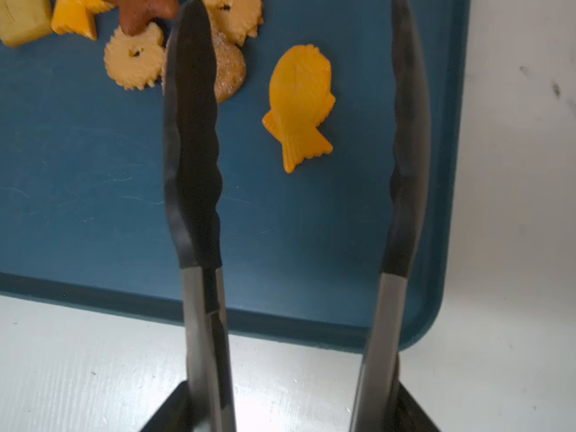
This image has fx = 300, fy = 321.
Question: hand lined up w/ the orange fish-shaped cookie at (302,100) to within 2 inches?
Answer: No

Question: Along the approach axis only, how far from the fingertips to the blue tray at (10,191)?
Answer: ~4.8 inches

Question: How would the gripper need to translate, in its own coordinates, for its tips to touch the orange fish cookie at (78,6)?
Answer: 5.1 inches left, 4.8 inches up, 6.2 inches forward

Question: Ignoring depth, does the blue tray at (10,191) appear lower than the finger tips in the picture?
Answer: No

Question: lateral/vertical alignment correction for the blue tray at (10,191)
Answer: 7.2 inches left, 0.9 inches up

